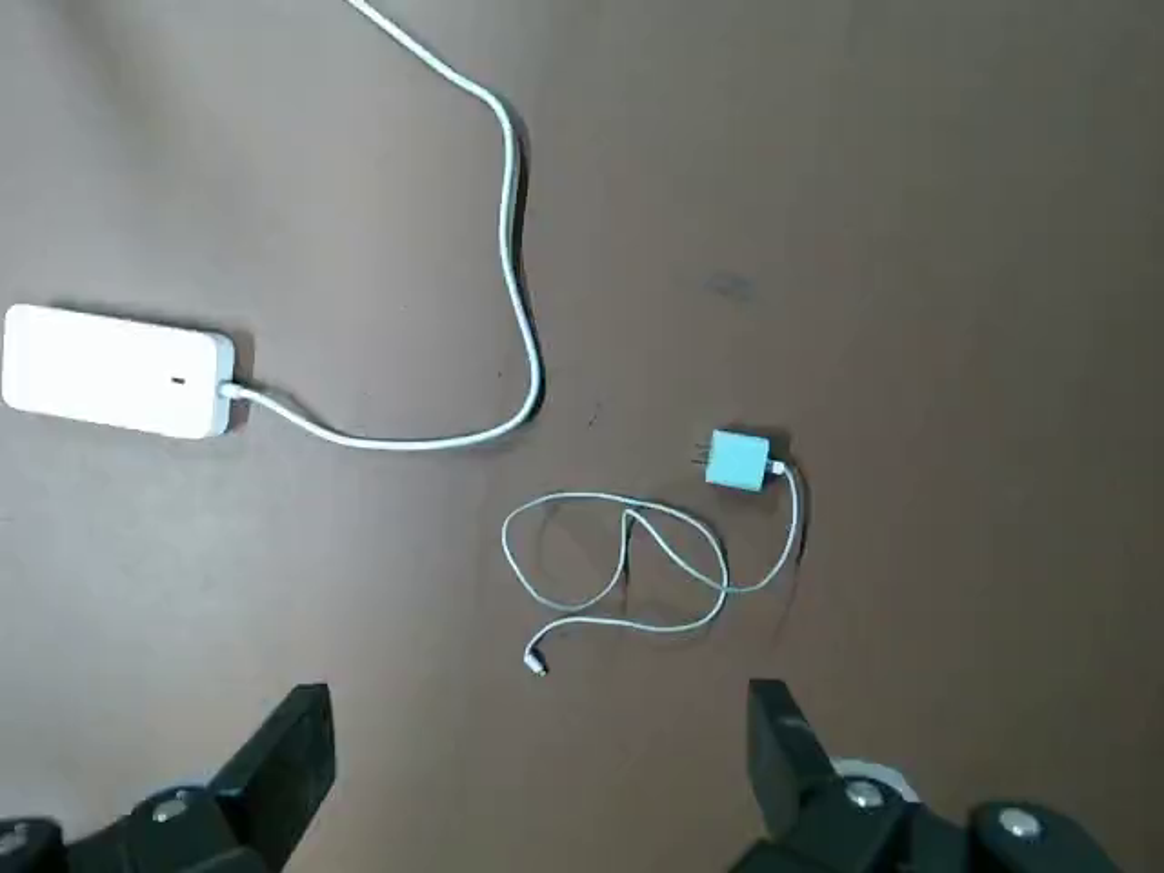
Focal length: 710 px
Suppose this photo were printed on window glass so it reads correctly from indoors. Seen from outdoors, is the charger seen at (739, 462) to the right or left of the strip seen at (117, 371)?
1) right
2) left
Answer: 2
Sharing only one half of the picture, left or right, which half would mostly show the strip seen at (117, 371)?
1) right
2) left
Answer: 2
